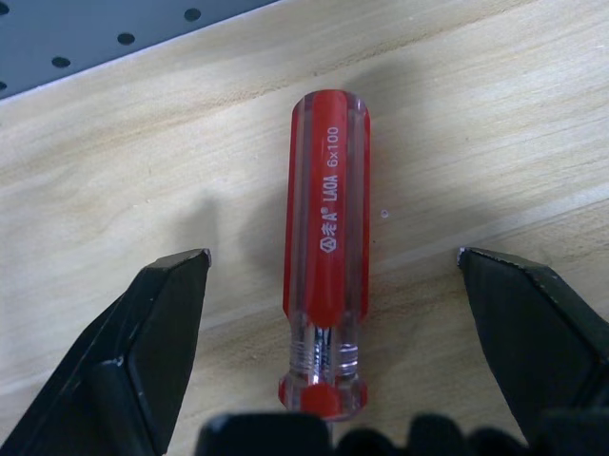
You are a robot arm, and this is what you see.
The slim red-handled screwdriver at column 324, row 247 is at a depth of 9.4 centimeters.
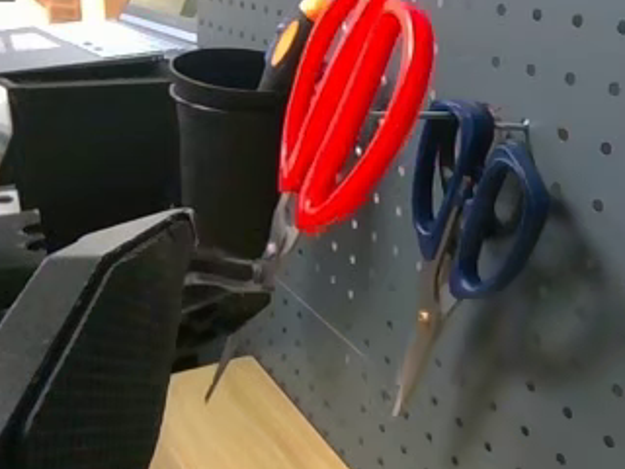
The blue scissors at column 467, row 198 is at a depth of 33.0 centimeters.
